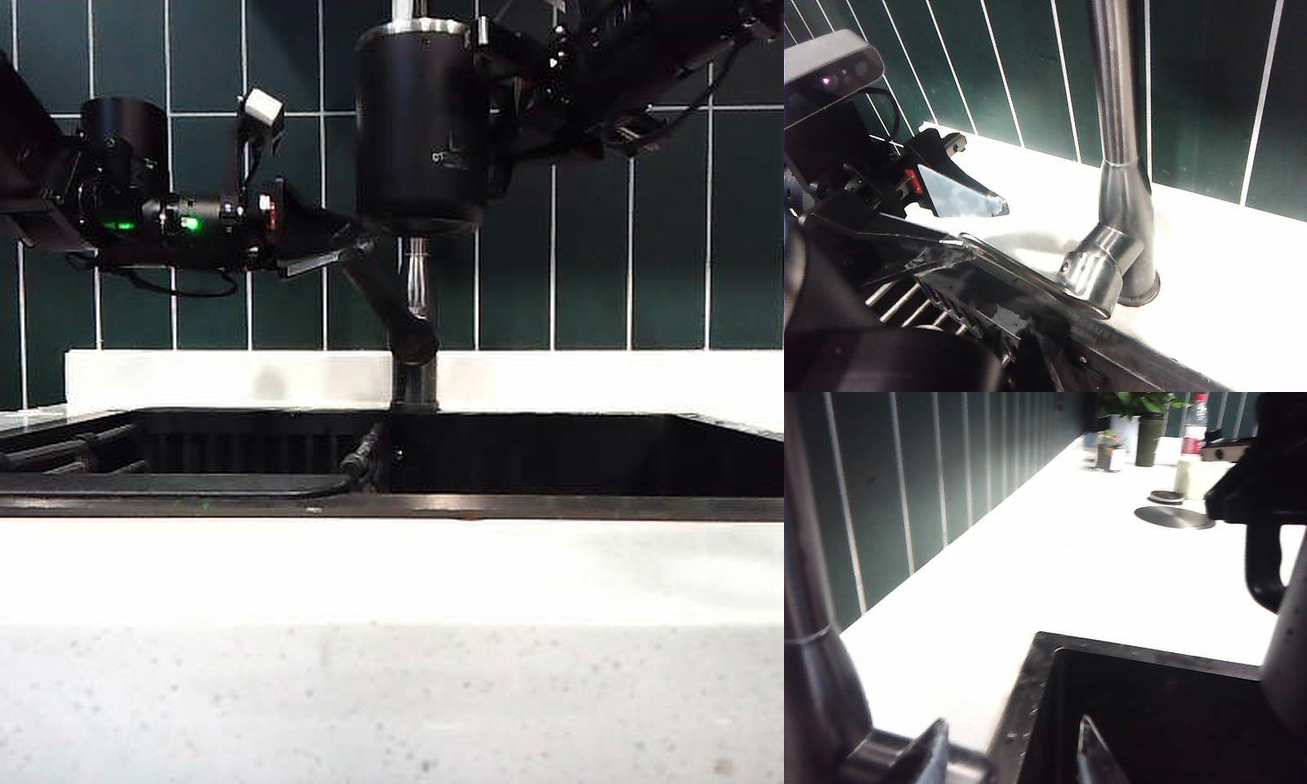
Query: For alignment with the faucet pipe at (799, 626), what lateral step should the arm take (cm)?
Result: left 7.8
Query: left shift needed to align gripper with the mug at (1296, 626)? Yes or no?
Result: No.
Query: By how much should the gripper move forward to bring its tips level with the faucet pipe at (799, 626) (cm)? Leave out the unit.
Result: 4.7
